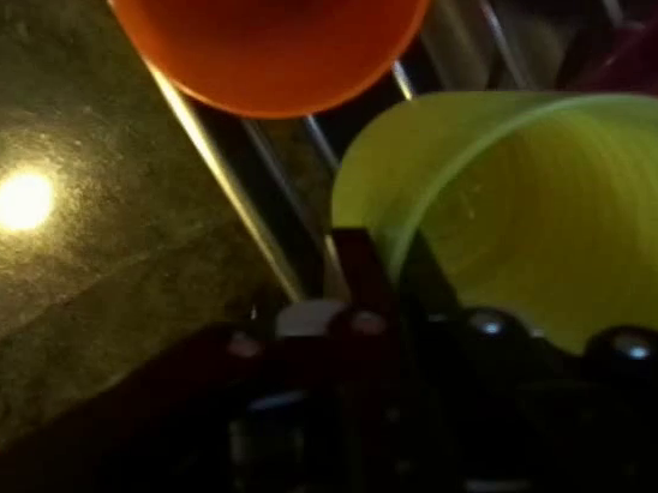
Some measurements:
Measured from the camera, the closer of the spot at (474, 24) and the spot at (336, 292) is the spot at (336, 292).
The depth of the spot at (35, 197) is 14.7 inches.
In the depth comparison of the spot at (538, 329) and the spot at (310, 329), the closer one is the spot at (310, 329).
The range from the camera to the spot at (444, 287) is 5.8 inches.
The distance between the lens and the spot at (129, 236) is 15.2 inches.
